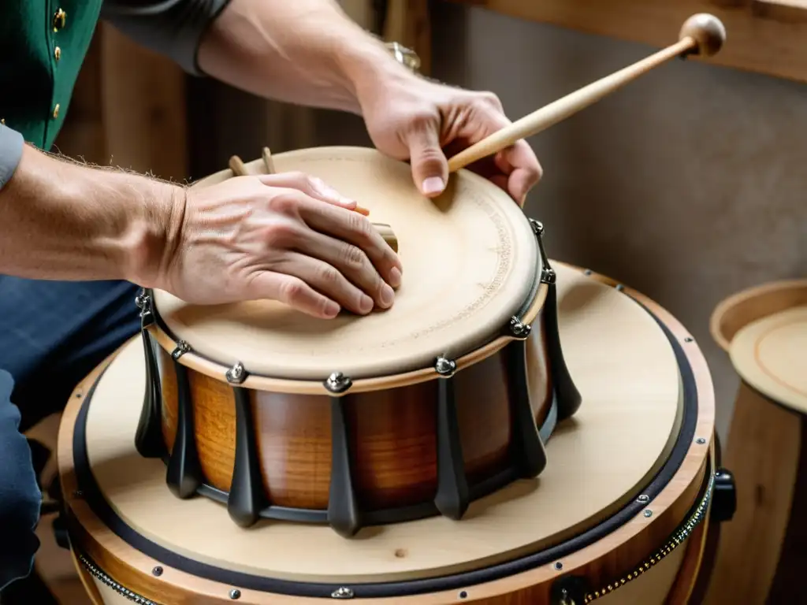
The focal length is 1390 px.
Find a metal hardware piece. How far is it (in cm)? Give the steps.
Pixel: (724, 496)
Edges: (721, 521), (725, 469)
Size in the image = √((725 - 721)² + (521 - 469)²) = 52 px
Physical size ≈ 4.6 cm
Distance = focal length × physical size / size in the image = 1390 × 4.6 / 52 = 123.0 cm
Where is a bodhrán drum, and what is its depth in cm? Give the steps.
Pixel: (370, 373)
Edges: (143, 454), (553, 293)
Size in the image = √((553 - 143)² + (454 - 293)²) = 440 px
Physical size ≈ 35.0 cm
Distance = focal length × physical size / size in the image = 1390 × 35.0 / 440 = 110.6 cm
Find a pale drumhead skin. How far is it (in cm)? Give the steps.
Pixel: (429, 545)
Edges: (124, 521), (676, 419)
Size in the image = √((676 - 124)² + (521 - 419)²) = 561 px
Physical size ≈ 45.9 cm
Distance = focal length × physical size / size in the image = 1390 × 45.9 / 561 = 113.7 cm
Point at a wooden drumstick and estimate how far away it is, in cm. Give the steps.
Pixel: (577, 101)
Edges: (448, 166), (722, 24)
Size in the image = √((722 - 448)² + (166 - 24)²) = 309 px
Physical size ≈ 28.3 cm
Distance = focal length × physical size / size in the image = 1390 × 28.3 / 309 = 127.3 cm
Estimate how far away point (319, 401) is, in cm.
105.7
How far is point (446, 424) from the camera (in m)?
1.07
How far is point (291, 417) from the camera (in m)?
1.07
